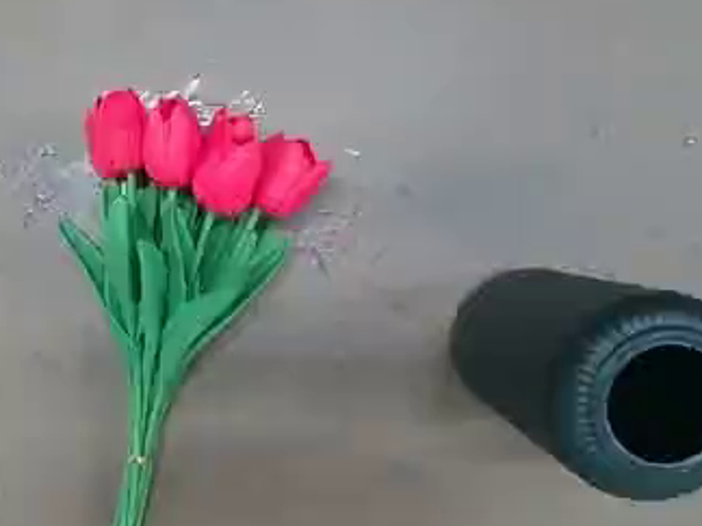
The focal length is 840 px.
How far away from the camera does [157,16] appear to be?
0.528m

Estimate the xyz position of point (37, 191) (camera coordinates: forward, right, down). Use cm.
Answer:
(52.2, -20.1, -4.7)

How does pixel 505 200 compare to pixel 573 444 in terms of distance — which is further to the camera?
pixel 505 200

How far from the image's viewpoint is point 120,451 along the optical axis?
537mm

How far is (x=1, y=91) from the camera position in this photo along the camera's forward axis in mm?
516

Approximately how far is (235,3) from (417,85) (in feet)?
0.413

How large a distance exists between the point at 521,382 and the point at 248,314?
188mm

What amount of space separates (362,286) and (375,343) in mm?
38

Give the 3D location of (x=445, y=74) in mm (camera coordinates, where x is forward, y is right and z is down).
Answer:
(554, 57, -118)

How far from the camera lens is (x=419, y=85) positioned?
1.813ft

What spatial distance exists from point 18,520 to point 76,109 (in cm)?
27.7

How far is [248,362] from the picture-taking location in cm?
54.6

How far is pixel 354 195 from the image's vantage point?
55.0 centimetres

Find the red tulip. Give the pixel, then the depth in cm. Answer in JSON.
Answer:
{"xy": [174, 275], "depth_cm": 51.1}

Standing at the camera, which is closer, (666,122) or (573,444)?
(573,444)

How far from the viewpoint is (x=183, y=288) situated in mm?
509

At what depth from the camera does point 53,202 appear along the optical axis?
1.718 ft
